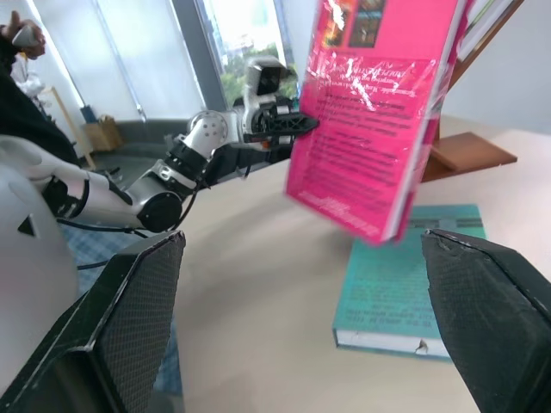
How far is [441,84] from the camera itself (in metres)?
0.31

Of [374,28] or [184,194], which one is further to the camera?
[184,194]

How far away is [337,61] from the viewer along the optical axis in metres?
0.40

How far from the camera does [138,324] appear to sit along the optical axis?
2.73 inches

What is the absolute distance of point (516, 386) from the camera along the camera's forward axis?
0.198 ft

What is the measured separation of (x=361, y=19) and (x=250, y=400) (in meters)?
0.42

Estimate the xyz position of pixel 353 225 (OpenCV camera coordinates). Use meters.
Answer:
(0.095, 0.023, 0.392)

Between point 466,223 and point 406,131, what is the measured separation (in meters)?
0.19

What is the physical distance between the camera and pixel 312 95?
1.425ft

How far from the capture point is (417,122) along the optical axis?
1.055 ft

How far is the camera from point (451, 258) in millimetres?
85

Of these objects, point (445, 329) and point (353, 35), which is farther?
point (353, 35)

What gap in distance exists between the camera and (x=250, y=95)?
0.44 m

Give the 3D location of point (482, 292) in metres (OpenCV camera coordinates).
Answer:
(0.045, 0.018, 0.071)

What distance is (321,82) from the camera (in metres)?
0.42

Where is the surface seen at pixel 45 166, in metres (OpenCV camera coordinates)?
(-0.245, -0.043, 0.365)

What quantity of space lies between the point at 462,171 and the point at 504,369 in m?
0.61

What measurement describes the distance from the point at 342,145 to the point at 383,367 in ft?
0.79

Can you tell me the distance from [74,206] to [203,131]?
0.19 m

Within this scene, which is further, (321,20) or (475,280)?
(321,20)

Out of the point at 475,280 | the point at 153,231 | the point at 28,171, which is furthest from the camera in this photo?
the point at 153,231

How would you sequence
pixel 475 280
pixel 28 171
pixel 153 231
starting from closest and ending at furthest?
pixel 475 280, pixel 28 171, pixel 153 231

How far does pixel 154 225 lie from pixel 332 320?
267mm
